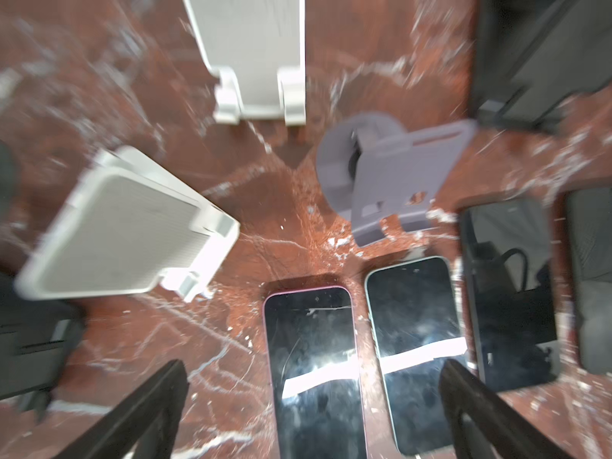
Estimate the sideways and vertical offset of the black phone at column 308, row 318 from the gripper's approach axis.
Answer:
left: 0.2 cm, then down: 6.4 cm
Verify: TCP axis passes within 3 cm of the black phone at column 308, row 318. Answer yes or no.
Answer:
no
